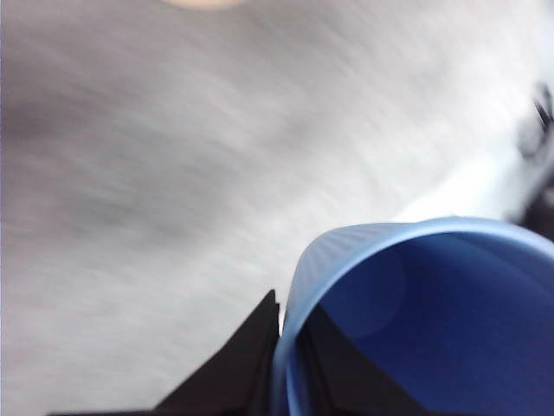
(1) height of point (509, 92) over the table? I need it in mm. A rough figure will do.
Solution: 23 mm
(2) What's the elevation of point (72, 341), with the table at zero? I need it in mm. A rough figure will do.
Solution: 0 mm
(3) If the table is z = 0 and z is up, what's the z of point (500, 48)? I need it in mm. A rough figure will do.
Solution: 18 mm
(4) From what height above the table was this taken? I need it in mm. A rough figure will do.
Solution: 200 mm
